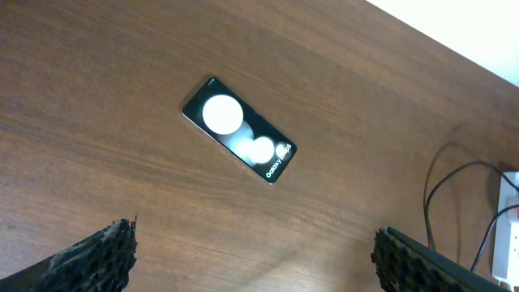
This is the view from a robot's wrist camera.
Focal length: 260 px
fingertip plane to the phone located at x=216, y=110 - 28 cm.
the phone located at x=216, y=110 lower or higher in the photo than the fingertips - Higher.
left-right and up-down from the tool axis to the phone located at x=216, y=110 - 6 cm to the left; 4 cm down.
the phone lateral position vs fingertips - 6 cm to the left.
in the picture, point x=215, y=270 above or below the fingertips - Below.
